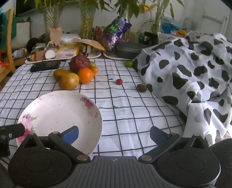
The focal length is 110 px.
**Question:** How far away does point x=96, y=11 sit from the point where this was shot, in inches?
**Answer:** 31.6 inches.

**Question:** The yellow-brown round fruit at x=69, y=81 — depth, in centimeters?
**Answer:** 28.9 centimeters.

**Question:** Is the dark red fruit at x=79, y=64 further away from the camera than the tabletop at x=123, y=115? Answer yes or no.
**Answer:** Yes.

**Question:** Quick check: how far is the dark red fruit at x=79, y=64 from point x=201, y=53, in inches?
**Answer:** 22.6 inches.

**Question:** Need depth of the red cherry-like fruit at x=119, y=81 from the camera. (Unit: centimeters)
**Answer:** 36.2 centimeters.

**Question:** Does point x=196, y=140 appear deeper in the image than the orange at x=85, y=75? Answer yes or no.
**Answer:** No.

